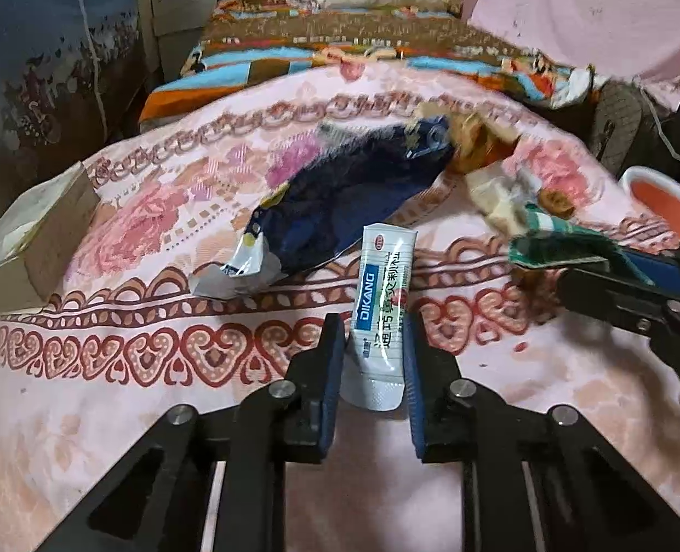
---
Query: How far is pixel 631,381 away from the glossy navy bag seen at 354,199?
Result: About 14.9 cm
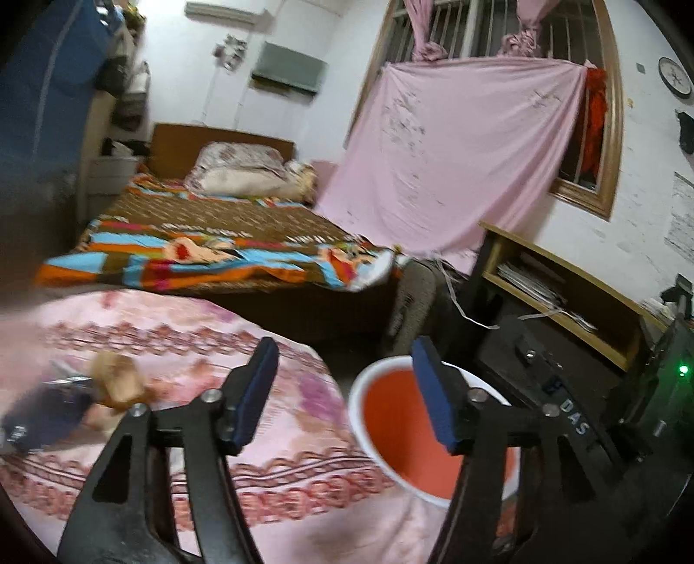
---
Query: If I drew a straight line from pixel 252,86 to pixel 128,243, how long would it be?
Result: About 216.3 cm
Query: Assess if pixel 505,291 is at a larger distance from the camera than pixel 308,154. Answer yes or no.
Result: No
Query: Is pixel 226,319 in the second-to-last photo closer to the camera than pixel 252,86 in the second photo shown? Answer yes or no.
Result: Yes
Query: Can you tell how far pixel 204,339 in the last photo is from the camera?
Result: About 25.0 cm
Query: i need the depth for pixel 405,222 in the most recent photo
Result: About 135.2 cm
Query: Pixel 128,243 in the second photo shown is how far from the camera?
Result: About 60.6 cm
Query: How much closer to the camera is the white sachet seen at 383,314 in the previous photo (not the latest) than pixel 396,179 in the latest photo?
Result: 129.4 cm
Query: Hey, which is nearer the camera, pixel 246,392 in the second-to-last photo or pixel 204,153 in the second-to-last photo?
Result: Pixel 246,392 in the second-to-last photo
